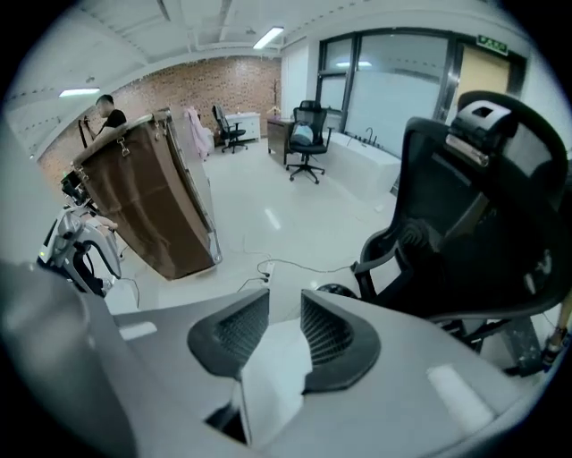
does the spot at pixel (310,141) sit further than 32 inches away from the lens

yes

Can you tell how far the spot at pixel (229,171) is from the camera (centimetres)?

221.9 centimetres, roughly.

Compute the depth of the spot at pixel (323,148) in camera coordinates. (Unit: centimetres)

It's roughly 167.8 centimetres from the lens.

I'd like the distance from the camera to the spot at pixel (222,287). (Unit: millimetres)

939 millimetres.

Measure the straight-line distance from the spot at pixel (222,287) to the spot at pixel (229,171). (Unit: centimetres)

Approximately 199.5 centimetres.

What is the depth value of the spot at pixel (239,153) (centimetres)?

286.3 centimetres or so.

